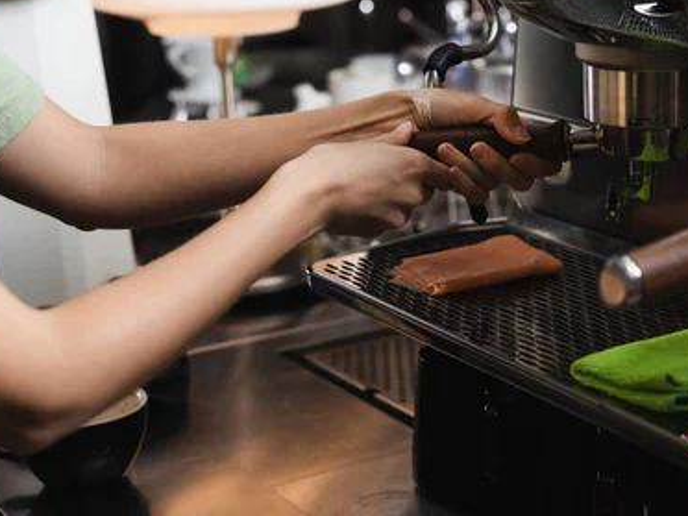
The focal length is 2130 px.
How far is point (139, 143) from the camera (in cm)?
174.0
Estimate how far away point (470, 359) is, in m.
1.51
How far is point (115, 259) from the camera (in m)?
1.95
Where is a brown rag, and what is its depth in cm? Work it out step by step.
Location: (474, 267)
Edge pixels: (393, 276), (559, 259)
Apparent size = sqrt((559 - 393)^2 + (276 - 259)^2) = 167 px
Physical size ≈ 13.1 cm
Distance from the camera = focal length * physical size / apparent size = 2130 * 13.1 / 167 = 167.1 cm
